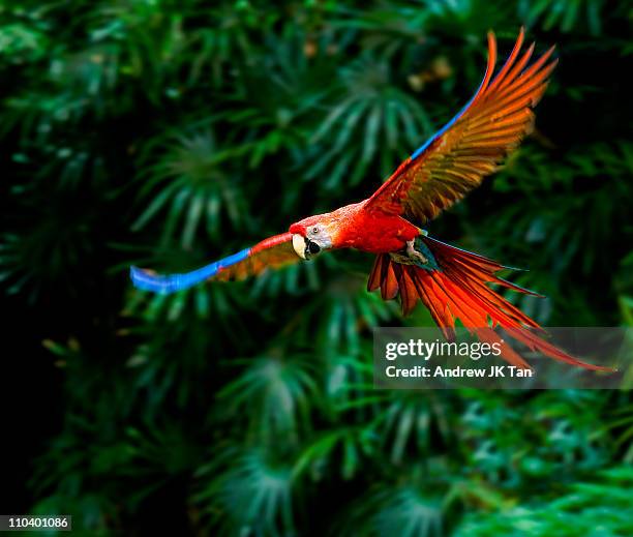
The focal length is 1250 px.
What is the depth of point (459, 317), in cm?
228.5
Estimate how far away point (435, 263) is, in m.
2.324
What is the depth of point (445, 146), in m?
2.124
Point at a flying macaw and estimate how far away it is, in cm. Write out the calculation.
Location: (420, 206)
Edge pixels: (143, 289), (552, 69)
Apparent size = √((552 - 143)² + (289 - 69)²) = 464 px
Physical size ≈ 82.0 cm
Distance from the camera = focal length · physical size / apparent size = 1250 · 82.0 / 464 = 220.9 cm
